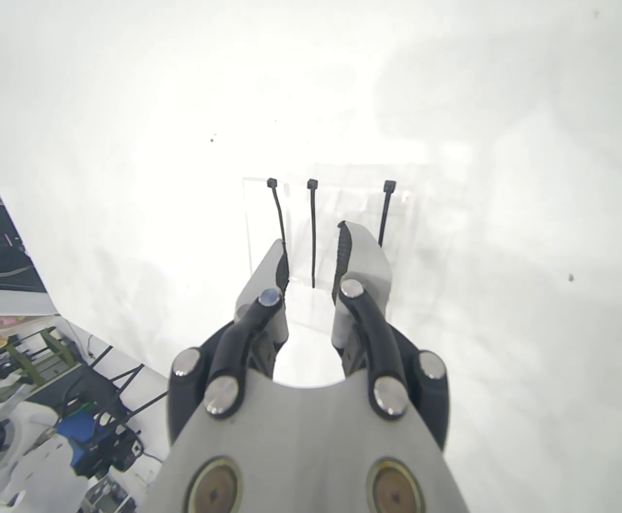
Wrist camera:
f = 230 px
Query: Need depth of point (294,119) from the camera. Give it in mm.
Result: 142
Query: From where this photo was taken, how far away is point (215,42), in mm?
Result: 143
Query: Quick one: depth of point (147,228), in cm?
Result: 25.1
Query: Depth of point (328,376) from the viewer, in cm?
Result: 21.9
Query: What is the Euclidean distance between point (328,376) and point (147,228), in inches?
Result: 10.2
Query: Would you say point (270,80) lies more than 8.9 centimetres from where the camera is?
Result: Yep.
